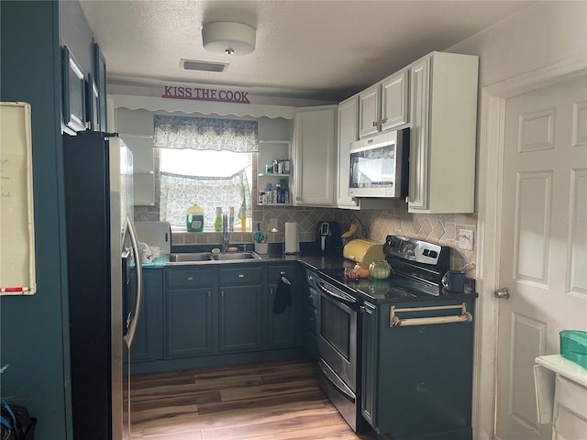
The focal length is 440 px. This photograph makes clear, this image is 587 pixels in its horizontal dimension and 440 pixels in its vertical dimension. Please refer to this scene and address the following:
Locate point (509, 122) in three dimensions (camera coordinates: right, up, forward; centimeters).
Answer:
(120, 54, 246)

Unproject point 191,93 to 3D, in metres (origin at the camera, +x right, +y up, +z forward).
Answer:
(-0.91, 1.13, 3.96)

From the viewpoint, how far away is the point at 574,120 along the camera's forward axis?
2.08 meters

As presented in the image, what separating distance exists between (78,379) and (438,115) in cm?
224

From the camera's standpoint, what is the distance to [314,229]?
4.50 meters

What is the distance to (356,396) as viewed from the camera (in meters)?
2.68

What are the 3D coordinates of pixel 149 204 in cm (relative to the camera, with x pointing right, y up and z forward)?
(-130, 14, 400)

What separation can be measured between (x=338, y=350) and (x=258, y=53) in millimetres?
2068

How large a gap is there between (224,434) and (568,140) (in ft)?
8.21

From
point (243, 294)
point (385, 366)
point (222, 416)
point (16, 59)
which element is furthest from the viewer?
point (243, 294)

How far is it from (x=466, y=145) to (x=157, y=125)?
8.92 feet

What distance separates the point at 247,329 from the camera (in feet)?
12.4

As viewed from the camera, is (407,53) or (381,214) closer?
(407,53)

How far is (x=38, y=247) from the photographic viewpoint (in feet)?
5.63

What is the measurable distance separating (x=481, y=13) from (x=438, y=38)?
395 millimetres

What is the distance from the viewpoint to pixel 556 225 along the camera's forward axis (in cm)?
219

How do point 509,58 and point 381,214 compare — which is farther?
point 381,214

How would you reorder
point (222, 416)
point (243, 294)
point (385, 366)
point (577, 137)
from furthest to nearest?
point (243, 294)
point (222, 416)
point (385, 366)
point (577, 137)

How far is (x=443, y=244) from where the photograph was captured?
2914mm

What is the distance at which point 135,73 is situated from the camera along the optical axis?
3.58 metres

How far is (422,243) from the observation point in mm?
2977

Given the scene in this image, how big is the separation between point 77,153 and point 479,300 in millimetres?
2215
